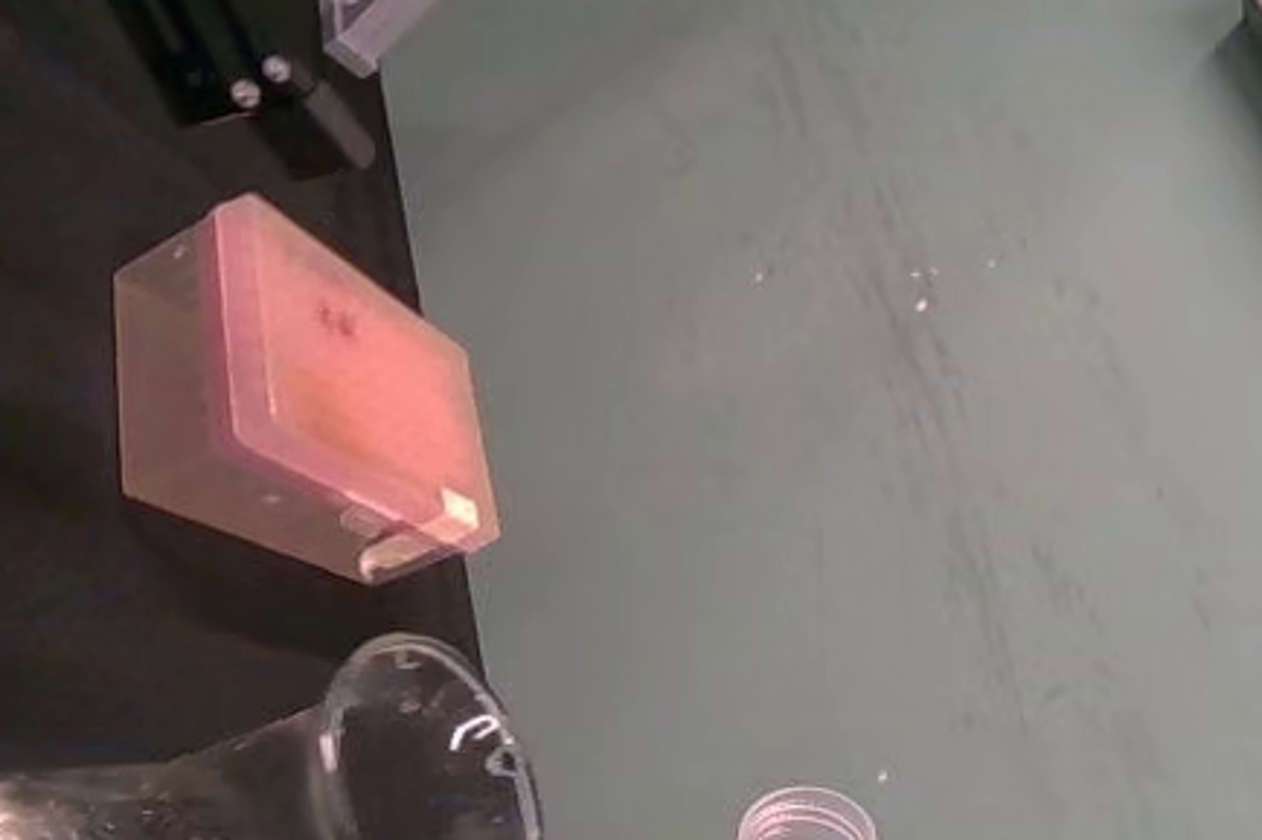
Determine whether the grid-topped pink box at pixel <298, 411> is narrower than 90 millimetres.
No
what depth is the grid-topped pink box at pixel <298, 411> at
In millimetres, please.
321
